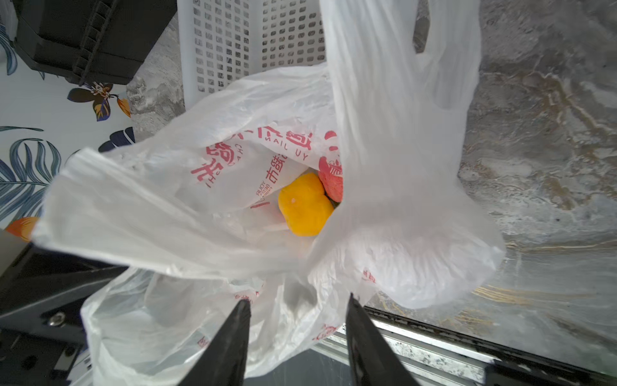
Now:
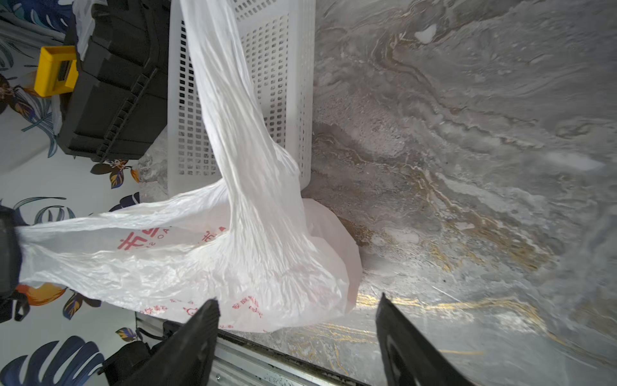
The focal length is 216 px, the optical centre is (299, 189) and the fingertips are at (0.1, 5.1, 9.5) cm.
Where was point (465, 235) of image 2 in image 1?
[606, 165]
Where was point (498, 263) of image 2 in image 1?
out of view
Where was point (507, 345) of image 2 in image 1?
out of view
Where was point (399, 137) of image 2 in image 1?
[530, 31]
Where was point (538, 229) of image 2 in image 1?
out of view
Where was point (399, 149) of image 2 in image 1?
[526, 50]
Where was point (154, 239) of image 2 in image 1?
[228, 164]
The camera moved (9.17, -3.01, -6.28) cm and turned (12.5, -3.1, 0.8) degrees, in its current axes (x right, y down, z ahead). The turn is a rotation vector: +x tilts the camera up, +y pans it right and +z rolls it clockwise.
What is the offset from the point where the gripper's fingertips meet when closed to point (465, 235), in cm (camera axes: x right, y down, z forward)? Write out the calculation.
Same point in image 1: (606, 165)
Lens distortion: small
With the camera's turn undone = (606, 165) rotated by (-12.5, 3.1, -0.8) degrees = (643, 208)
Disparity in x = 643 - 465 = 178 px
Pixels from centre = 643 - 299 = 344 px
Depth = (focal length * move right - pixels from centre * move ahead) / disparity = (216 * 9.17 - 344 * (-6.28)) / 178 = (1980.72 - (-2160.32)) / 178 = 4141.04 / 178 = 23.3 cm
Right of the camera: about 18.0 cm
Down from the camera: about 4.7 cm
Offset = (right, down, depth) - fingertips = (18.0, 4.7, 23.3) - (0.1, 5.1, 9.5) = (17.9, -0.4, 13.8) cm
Between the fingers? no
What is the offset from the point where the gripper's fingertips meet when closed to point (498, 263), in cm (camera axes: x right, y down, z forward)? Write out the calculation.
Same point in image 1: out of view, so can't triangulate
Depth: about 21.9 cm
Right of the camera: about 20.3 cm
Down from the camera: about 7.1 cm
Offset = (right, down, depth) - fingertips = (20.3, 7.1, 21.9) - (0.1, 5.1, 9.5) = (20.2, 2.0, 12.4) cm
Between the fingers? no
